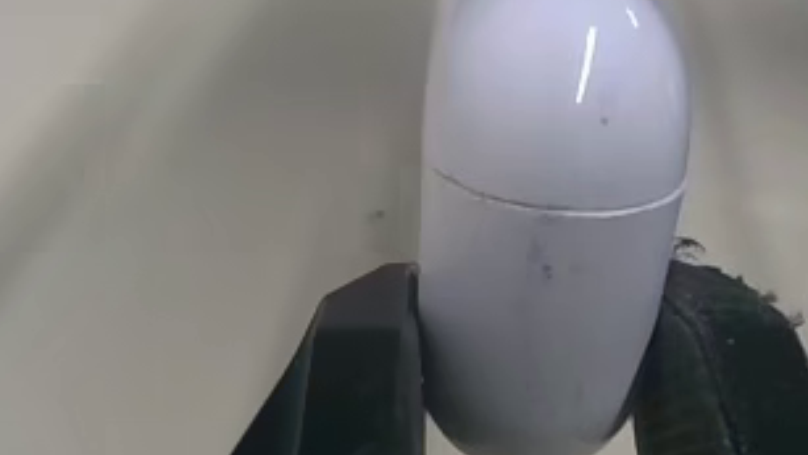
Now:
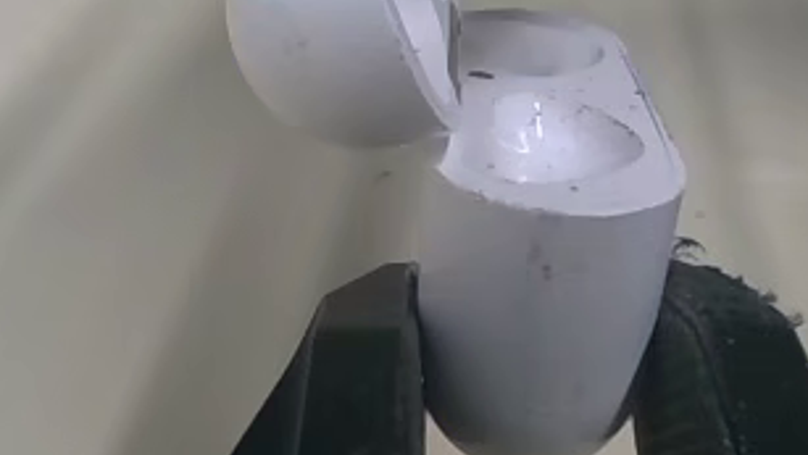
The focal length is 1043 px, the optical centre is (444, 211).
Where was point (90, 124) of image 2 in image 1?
[90, 165]
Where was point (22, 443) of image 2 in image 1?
out of view
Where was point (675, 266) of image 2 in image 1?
on the gripper
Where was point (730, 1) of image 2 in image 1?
[724, 18]
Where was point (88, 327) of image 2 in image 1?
[93, 372]
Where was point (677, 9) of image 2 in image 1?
[672, 28]
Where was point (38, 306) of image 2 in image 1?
[43, 352]
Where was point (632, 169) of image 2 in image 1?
moved
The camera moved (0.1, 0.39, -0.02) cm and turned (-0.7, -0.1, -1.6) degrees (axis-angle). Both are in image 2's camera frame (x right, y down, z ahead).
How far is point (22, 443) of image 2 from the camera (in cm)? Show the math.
Match in image 1: out of view, so can't triangulate
Estimated depth ~ 16.5 cm
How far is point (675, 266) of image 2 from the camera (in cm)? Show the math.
Match in image 1: it moves with the camera, so can't triangulate
Estimated depth ~ 8.7 cm
